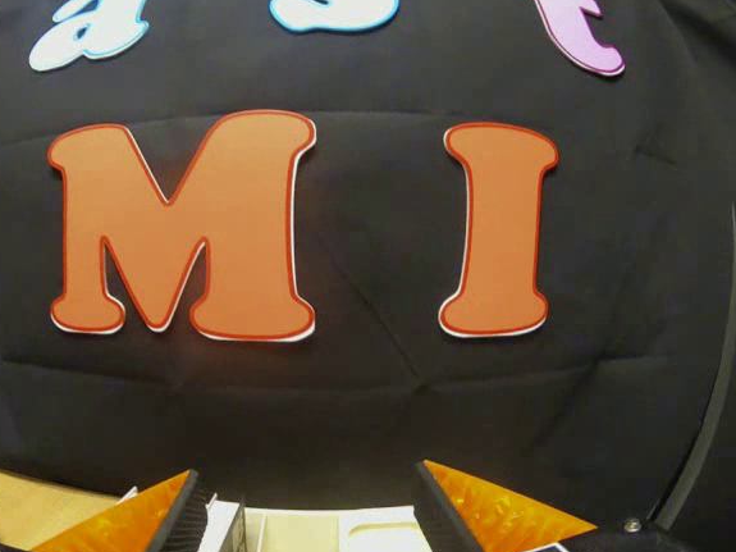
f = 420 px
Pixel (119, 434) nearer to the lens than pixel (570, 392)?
yep
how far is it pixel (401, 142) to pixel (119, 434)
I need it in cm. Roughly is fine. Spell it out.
sixty-one centimetres
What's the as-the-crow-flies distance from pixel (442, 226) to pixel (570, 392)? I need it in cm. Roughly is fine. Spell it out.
thirty-eight centimetres
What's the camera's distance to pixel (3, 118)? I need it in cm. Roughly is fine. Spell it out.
forty centimetres
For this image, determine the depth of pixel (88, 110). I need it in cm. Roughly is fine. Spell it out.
forty-two centimetres
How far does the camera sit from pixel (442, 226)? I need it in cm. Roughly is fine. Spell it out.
fifty centimetres
